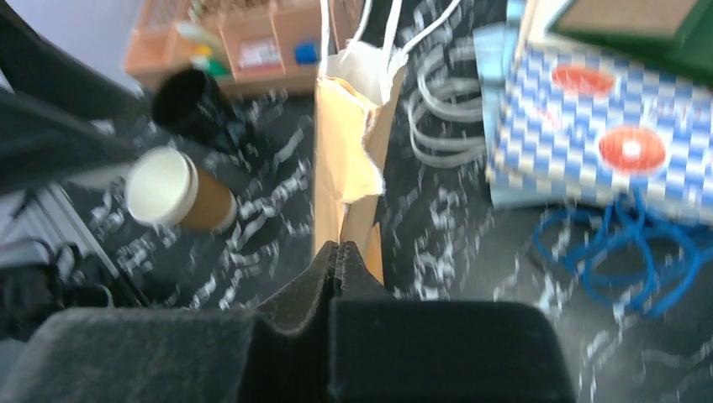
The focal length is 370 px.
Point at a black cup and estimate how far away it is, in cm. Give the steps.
Pixel: (211, 128)
Endpoints: (192, 139), (215, 81)
Size in the image = √((215 − 192)² + (139 − 81)²) = 62 px
Actual size ≈ 7.6 cm
Depth = focal length × actual size / size in the image = 370 × 7.6 / 62 = 45.4 cm
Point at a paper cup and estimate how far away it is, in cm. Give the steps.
Pixel: (176, 196)
Endpoints: (179, 225), (184, 155)
Size in the image = √((184 − 179)² + (225 − 155)²) = 70 px
Actual size ≈ 8.0 cm
Depth = focal length × actual size / size in the image = 370 × 8.0 / 70 = 42.3 cm
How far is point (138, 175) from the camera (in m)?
0.42
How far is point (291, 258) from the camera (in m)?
0.45
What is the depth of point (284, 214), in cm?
46.7
